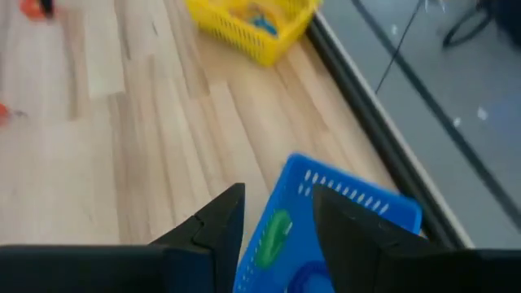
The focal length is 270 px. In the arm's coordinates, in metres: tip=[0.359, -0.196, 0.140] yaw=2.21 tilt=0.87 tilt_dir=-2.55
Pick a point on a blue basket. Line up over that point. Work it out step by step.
Blue basket: pixel (304, 172)
Going straight down, the gripper lands at: (265, 238)
Error right in the picture ~ 0.035 m
Error up in the picture ~ 0.057 m
Picture right, in the arm's axes = (cos(yaw), sin(yaw)) = (cos(2.21), sin(2.21)) = (-0.597, 0.803)
Picture up, in the arm's axes = (-sin(yaw), cos(yaw)) = (-0.803, -0.597)
Move = error right * picture right + error up * picture up = 0.035 * (-0.597, 0.803) + 0.057 * (-0.803, -0.597) = (-0.067, -0.006) m
Goal = tip + move = (0.359, -0.196) + (-0.067, -0.006) = (0.292, -0.202) m
Length of the move = sqrt((-0.067)**2 + (-0.006)**2) = 0.067 m
Lined up before the move (within 0.02 m)? 0.067 >= 0.02, so no
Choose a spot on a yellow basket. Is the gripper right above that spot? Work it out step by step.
Yellow basket: pixel (264, 45)
Going straight down, the gripper lands at: (265, 238)
Error right in the picture ~ 0.002 m
Error up in the picture ~ 0.217 m
Picture right, in the arm's axes = (cos(yaw), sin(yaw)) = (cos(2.21), sin(2.21)) = (-0.597, 0.803)
Picture up, in the arm's axes = (-sin(yaw), cos(yaw)) = (-0.803, -0.597)
Move = error right * picture right + error up * picture up = 0.002 * (-0.597, 0.803) + 0.217 * (-0.803, -0.597) = (-0.175, -0.128) m
Goal = tip + move = (0.359, -0.196) + (-0.175, -0.128) = (0.184, -0.324) m
Length of the move = sqrt((-0.175)**2 + (-0.128)**2) = 0.217 m
Lined up (within 0.02 m)? 0.217 >= 0.02, so no
